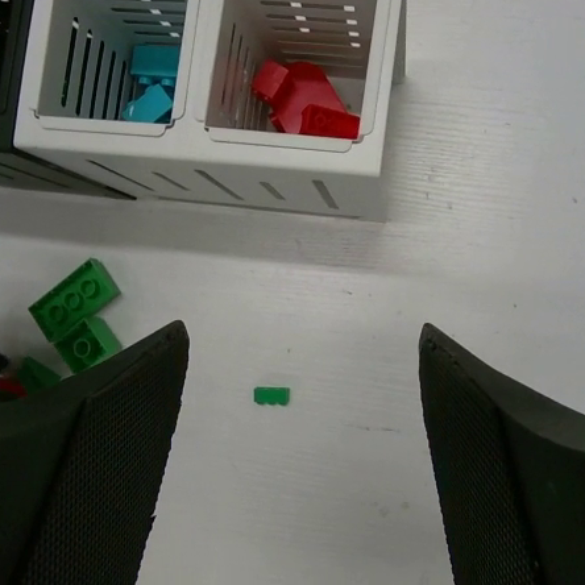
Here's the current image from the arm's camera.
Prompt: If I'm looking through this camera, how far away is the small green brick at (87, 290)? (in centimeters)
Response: 38.5 centimeters.

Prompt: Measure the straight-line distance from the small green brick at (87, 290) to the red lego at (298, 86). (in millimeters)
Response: 216 millimeters.

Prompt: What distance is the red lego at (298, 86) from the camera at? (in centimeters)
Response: 31.7 centimeters.

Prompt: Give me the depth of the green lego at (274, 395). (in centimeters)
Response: 36.1 centimeters.

